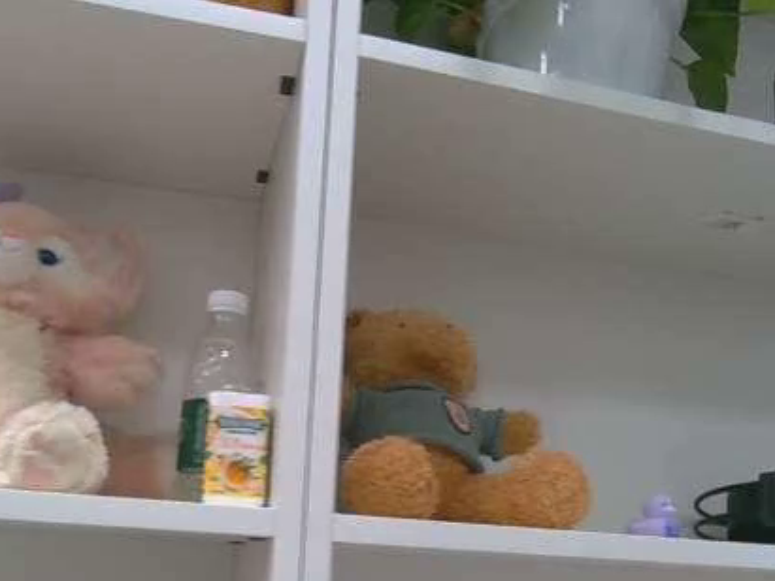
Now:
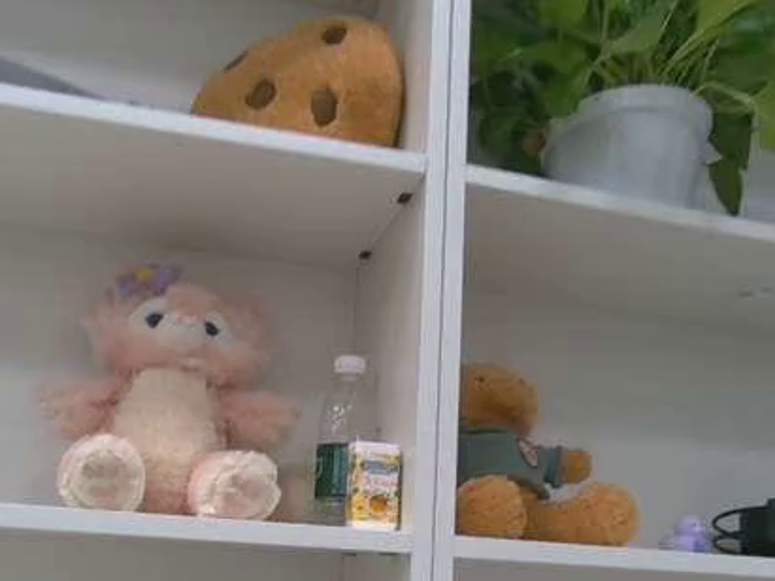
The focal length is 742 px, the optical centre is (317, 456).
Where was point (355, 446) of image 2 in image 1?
[211, 397]
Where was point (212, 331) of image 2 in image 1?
[49, 259]
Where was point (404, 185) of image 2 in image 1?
[284, 65]
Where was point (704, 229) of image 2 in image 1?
[674, 123]
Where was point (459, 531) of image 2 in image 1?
[344, 507]
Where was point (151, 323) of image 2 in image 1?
out of view
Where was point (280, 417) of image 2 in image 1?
[133, 368]
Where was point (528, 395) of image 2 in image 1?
[458, 343]
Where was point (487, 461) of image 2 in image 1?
[403, 424]
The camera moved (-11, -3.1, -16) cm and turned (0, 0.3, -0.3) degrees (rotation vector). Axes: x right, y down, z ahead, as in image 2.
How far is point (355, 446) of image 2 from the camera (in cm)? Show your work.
Match in image 1: (211, 397)
Lens distortion: small
Corrected for the turn = (211, 397) rotated by (0, -0.3, 0.3) degrees = (207, 396)
Disparity in x = 207 - 355 = -148 px
Pixels from centre = 207 - 317 = -110 px
Depth = (focal length * move right - pixels from centre * move ahead) / disparity = (742 * (-11) - (-110) * (-16)) / (-148) = (-8162 - 1760) / (-148) = -9922 / (-148) = 67.0 cm
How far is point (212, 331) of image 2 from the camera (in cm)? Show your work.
Match in image 1: (49, 259)
Lens distortion: small
Corrected for the turn = (49, 259) rotated by (0, -0.3, 0.3) degrees = (46, 257)
Disparity in x = 46 - 212 = -166 px
Pixels from centre = 46 - 317 = -271 px
Depth = (focal length * move right - pixels from centre * move ahead) / disparity = (742 * (-11) - (-271) * (-16)) / (-166) = (-8162 - 4336) / (-166) = -12498 / (-166) = 75.3 cm
